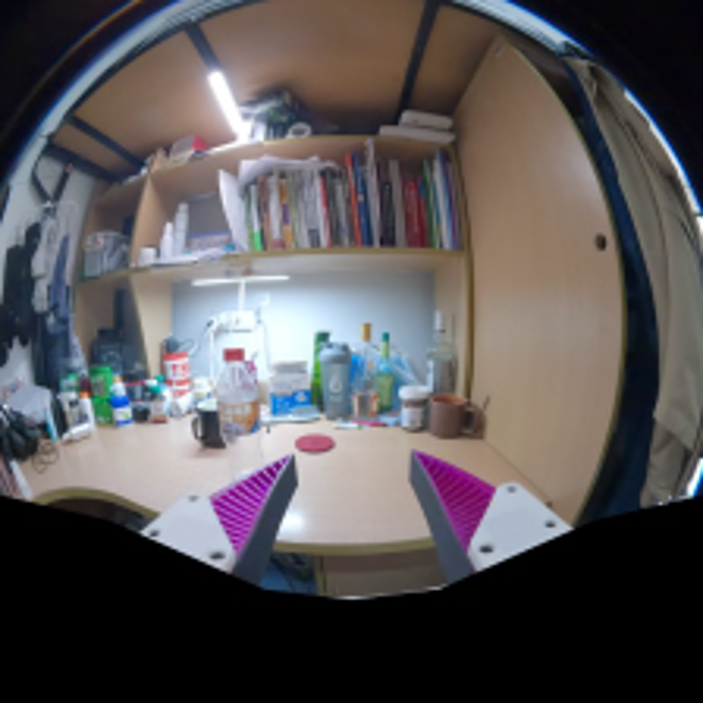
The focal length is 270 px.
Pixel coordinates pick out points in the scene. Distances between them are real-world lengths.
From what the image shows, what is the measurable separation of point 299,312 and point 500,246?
739 mm

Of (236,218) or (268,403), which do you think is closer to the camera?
(236,218)

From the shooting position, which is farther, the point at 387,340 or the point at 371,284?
the point at 371,284

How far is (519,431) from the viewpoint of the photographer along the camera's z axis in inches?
18.40

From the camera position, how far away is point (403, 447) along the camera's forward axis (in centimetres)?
61.0

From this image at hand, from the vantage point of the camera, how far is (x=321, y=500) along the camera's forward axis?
15.73 inches

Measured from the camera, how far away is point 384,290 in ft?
3.345

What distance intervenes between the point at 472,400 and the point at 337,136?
2.775 ft

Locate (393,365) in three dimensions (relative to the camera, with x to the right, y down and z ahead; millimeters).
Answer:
(126, 49, 844)

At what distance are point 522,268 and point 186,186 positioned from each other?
1100mm

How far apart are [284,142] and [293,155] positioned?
0.066 meters

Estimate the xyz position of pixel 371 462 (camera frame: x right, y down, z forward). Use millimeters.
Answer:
(39, 236, 540)

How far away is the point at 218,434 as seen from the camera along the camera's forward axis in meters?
0.566

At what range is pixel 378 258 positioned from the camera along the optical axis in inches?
28.66

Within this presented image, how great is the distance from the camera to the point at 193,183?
2.394ft

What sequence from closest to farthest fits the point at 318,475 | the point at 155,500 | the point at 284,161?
1. the point at 155,500
2. the point at 318,475
3. the point at 284,161

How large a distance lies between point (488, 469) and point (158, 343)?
42.91 inches

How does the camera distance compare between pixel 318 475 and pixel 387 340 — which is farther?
pixel 387 340

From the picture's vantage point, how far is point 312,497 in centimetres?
40.9

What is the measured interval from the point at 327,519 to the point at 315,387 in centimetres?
53.6

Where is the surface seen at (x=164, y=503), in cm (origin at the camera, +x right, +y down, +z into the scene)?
(-31.2, 25.4, 31.3)

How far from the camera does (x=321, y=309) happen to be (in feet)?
3.358

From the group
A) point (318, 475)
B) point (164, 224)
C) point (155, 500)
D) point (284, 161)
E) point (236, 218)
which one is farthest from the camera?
point (164, 224)
